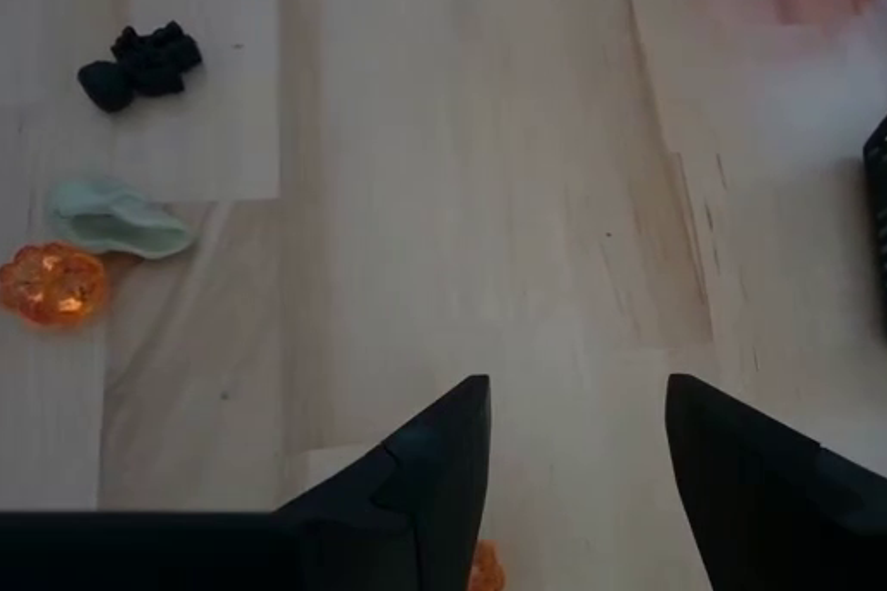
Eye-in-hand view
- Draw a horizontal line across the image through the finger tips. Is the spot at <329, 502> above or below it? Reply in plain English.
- In the image, the spot at <329, 502> is below the finger tips.
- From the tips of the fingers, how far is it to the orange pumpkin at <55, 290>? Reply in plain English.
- That's about 143 mm.
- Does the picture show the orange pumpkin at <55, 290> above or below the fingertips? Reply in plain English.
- In the picture, the orange pumpkin at <55, 290> is above the fingertips.
